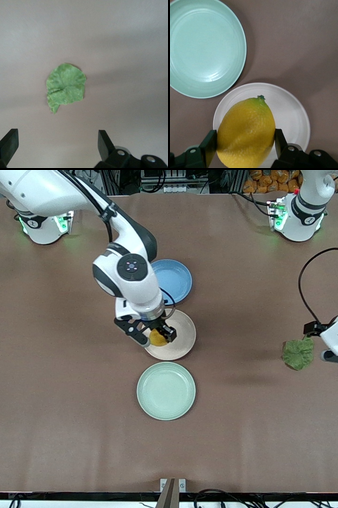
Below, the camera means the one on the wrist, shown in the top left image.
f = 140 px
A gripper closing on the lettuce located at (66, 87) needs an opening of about 11.7 cm.
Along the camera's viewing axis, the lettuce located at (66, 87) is 36.4 cm out.
